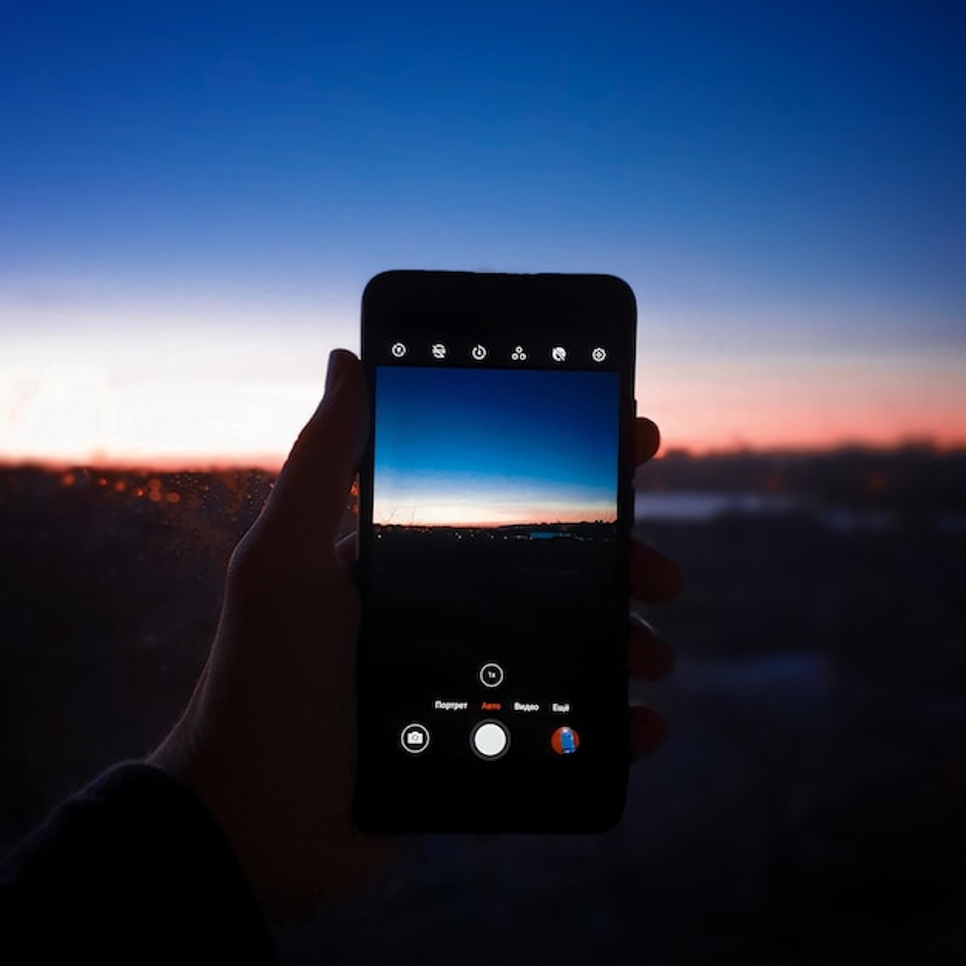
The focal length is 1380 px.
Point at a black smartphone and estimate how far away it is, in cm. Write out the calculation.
Position in the image: (494, 550)
Endpoints: (489, 827), (503, 276)
Size in pixels = sqrt((503 - 489)^2 + (827 - 276)^2) = 551 px
True size ≈ 15.7 cm
Distance from the camera = focal length * true size / size in pixels = 1380 * 15.7 / 551 = 39.3 cm
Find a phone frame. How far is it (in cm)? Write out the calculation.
Position in the image: (488, 780)
Endpoints: (493, 830), (506, 275)
Size in pixels = sqrt((506 - 493)^2 + (830 - 275)^2) = 555 px
True size ≈ 15.7 cm
Distance from the camera = focal length * true size / size in pixels = 1380 * 15.7 / 555 = 39.0 cm
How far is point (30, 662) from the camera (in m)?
0.482
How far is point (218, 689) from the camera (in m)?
0.400
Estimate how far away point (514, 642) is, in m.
0.397
